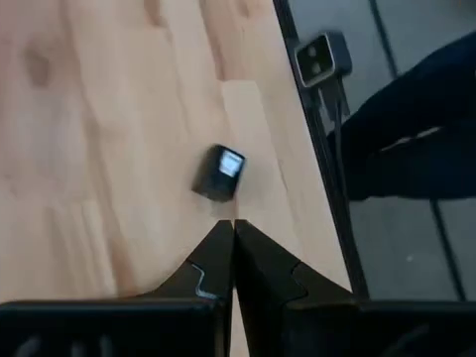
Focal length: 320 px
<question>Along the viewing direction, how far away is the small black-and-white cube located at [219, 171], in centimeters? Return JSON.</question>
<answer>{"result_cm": 26.7}</answer>
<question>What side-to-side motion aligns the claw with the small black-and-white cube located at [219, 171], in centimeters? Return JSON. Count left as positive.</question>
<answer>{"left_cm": 0.2}</answer>
